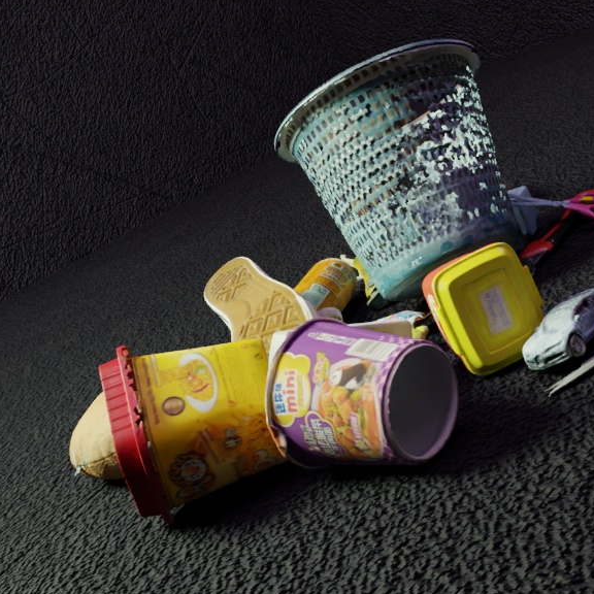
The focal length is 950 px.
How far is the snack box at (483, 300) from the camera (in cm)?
75.9
